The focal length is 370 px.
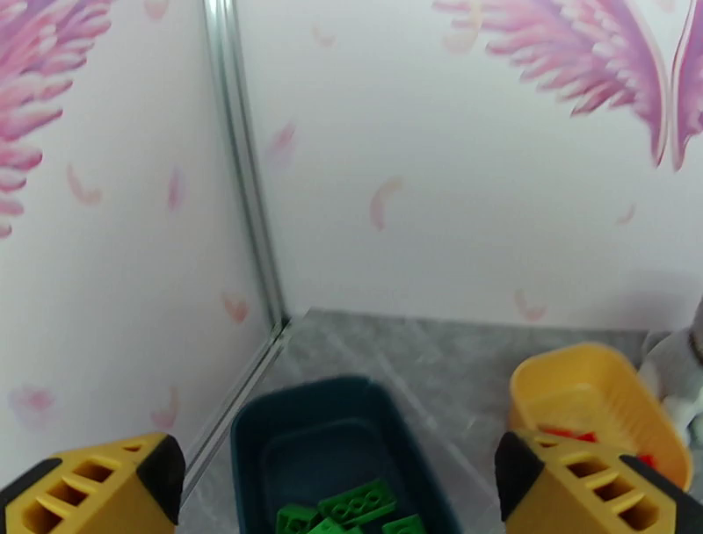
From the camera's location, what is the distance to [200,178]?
437 mm

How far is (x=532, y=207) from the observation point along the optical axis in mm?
423

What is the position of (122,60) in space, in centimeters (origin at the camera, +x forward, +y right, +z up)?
(28.0, -23.1, 22.7)

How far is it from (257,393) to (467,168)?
396 millimetres

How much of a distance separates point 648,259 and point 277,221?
570 mm

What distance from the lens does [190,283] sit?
0.44m

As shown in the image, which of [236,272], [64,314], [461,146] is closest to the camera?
[64,314]

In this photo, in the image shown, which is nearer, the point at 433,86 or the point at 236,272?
the point at 433,86

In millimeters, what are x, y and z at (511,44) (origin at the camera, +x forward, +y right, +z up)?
(332, 201, 273)

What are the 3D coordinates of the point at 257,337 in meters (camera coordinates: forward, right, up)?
(0.590, -0.139, -0.102)

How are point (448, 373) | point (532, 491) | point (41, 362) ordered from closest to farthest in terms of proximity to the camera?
point (532, 491)
point (41, 362)
point (448, 373)

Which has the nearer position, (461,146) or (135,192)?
(135,192)

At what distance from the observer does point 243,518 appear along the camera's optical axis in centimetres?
23.8

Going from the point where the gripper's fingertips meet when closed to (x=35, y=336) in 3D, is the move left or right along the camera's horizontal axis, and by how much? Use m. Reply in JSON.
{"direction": "left", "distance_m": 0.272}

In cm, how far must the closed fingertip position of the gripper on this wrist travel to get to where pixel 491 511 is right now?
28.9

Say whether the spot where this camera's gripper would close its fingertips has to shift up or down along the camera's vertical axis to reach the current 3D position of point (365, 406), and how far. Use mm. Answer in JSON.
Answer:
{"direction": "down", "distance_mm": 93}

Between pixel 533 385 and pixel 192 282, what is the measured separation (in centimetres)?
43.1

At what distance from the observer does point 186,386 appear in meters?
0.43

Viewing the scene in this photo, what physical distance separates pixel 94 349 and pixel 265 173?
0.34m

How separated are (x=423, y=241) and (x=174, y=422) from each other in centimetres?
40.9

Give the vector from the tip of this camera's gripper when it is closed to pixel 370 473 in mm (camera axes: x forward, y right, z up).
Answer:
(243, 27, -152)

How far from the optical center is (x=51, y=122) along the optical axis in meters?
0.22

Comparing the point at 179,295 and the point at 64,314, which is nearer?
the point at 64,314

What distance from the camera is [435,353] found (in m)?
0.48

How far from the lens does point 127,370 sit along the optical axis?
0.34 m

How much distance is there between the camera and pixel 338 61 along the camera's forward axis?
40.8 centimetres

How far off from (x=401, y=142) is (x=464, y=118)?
0.288ft
